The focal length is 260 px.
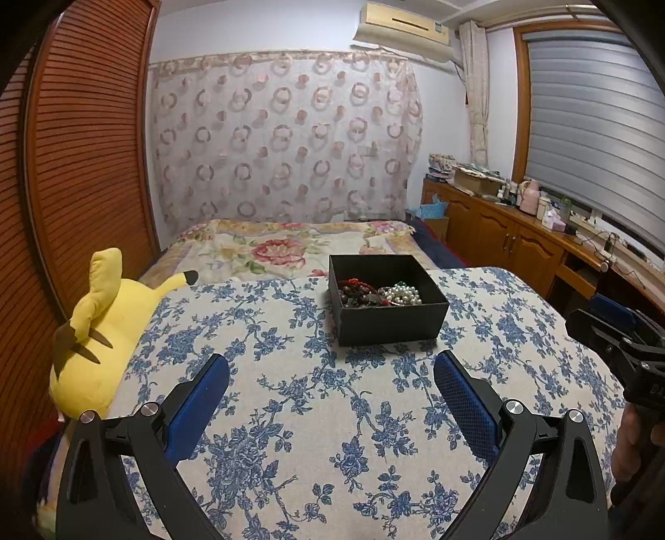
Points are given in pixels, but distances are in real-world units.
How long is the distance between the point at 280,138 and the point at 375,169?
84.9cm

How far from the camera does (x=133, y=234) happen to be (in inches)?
34.20

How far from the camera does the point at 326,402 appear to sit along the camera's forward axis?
227 millimetres

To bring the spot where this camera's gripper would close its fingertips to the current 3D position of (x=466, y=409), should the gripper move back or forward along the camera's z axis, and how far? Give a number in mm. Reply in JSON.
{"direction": "back", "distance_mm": 54}

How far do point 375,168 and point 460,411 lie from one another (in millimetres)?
2243

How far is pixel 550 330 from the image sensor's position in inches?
12.08

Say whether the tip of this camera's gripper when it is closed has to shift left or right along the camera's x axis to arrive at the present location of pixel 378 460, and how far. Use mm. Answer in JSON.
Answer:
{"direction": "right", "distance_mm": 39}

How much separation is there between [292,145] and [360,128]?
1.891ft

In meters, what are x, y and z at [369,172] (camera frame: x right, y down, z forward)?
(0.321, -0.958, 2.053)

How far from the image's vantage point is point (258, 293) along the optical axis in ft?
1.243

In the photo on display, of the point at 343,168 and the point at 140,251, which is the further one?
the point at 343,168

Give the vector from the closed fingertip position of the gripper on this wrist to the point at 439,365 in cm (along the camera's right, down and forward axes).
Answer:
(4.9, 0.3, -2.6)

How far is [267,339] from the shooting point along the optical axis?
0.974 ft

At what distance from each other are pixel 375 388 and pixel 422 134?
2390mm

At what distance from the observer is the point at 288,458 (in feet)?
0.570

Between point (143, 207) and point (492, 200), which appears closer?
point (143, 207)

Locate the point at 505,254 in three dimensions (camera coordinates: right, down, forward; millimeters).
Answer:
(1099, -179, 1350)

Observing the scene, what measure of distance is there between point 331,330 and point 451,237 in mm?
1888

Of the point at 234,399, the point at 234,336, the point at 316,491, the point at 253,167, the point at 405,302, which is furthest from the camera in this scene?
the point at 253,167

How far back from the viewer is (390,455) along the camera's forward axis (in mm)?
178

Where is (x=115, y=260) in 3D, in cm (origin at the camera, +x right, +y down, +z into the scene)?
(-49.8, -5.2, 42.9)

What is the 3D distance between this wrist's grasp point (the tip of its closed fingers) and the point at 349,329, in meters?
0.146

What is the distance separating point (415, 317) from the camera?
0.907 ft

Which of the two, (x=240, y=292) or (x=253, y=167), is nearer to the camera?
(x=240, y=292)

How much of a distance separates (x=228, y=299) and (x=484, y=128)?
237.4 centimetres

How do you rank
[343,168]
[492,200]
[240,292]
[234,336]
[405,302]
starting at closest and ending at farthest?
[234,336], [405,302], [240,292], [492,200], [343,168]

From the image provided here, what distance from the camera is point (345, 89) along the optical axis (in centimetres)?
164.7
